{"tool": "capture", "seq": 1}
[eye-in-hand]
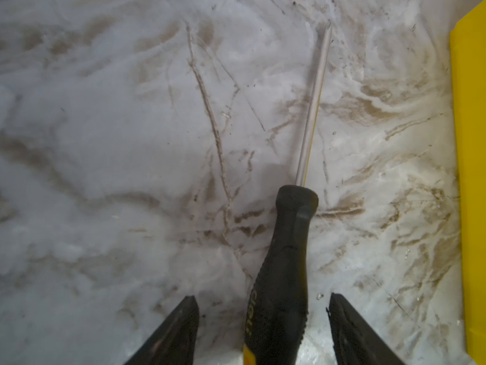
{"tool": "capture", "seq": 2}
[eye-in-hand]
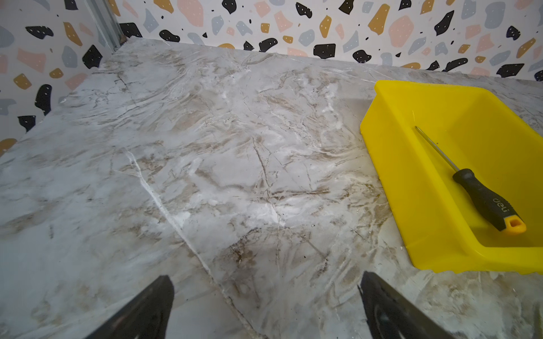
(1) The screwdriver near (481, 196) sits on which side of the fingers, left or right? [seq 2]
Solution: Horizontally, the screwdriver near (481, 196) is offset from the gripper to the right.
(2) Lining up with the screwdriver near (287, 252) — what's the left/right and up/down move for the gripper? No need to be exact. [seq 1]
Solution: To point right at the screwdriver near (287, 252), I need to shift 1 cm to the right and 2 cm up.
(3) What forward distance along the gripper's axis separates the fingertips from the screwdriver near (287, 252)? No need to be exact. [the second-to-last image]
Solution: Counting only the direction the gripper points, the screwdriver near (287, 252) is ahead of the jaw tips by 1 cm.
